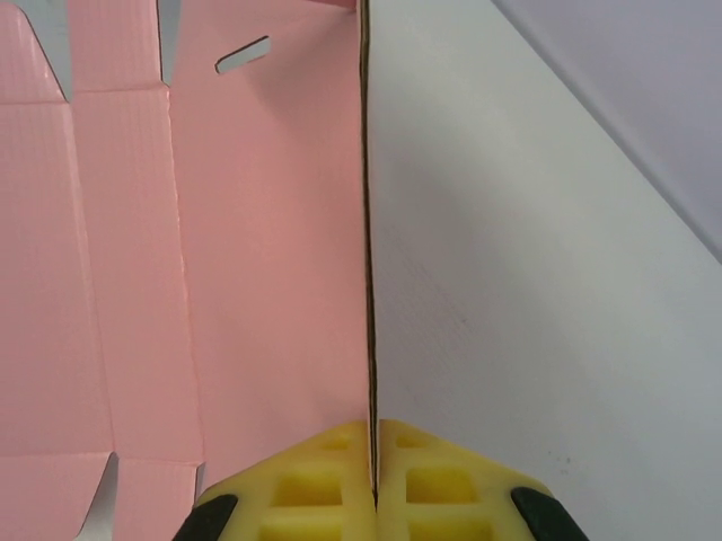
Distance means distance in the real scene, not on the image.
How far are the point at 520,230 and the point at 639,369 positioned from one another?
0.437ft

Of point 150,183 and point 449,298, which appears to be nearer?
point 150,183

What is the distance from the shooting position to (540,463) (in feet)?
0.891

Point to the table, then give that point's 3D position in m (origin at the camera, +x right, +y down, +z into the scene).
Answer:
(519, 339), at (0.107, 0.048, 0.301)

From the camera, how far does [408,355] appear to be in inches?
10.73

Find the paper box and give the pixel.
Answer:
(261, 225)

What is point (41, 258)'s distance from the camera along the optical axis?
142 millimetres

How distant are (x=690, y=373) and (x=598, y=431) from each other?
0.107m

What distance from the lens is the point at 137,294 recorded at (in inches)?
5.76

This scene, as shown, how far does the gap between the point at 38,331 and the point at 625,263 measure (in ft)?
1.272

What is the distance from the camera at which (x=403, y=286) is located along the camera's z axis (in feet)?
0.950

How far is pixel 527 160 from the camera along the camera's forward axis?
369 mm

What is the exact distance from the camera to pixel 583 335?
319 mm

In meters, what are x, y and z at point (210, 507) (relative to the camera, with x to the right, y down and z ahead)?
(-0.021, 0.033, 0.061)

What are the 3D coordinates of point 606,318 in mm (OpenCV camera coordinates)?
(183, 37, 330)

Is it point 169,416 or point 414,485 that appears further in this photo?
point 169,416

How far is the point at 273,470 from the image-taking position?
0.071m

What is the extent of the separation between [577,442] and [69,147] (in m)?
0.314

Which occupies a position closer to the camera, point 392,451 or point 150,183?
point 392,451
